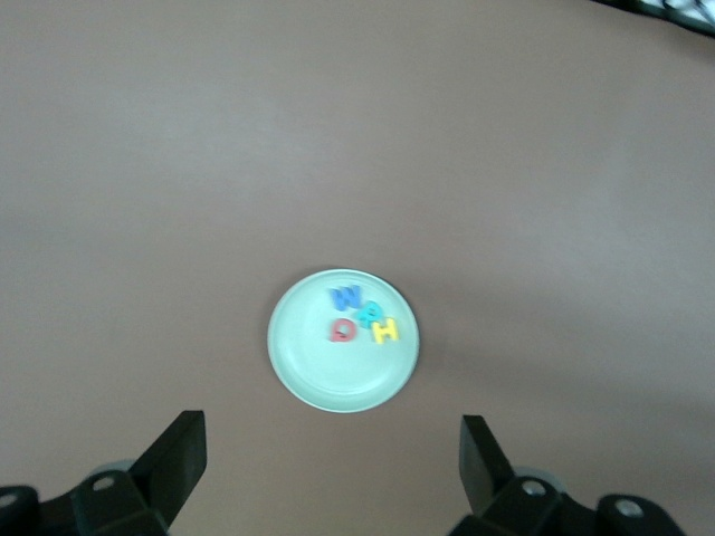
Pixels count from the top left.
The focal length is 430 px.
Q1. Distance, the point at (453, 76) to the point at (158, 60)? Give it in inches.
A1. approximately 15.1 inches

Q2. Distance, the point at (687, 159) to the point at (353, 436)? Give it in inches.
A2. approximately 23.5 inches

Q3. Distance, the point at (472, 452) to the point at (559, 338)? Give it in inches.
A3. approximately 21.0 inches

Q4. The point at (158, 60) — depth? Give it in inches.
A4. approximately 21.9 inches

Q5. At what distance from the camera does the point at (687, 159) appear? Give it in inches.
A5. approximately 22.6 inches

Q6. How far away from the viewer does the point at (535, 457) sit? Give it in inches.
A6. approximately 24.9 inches

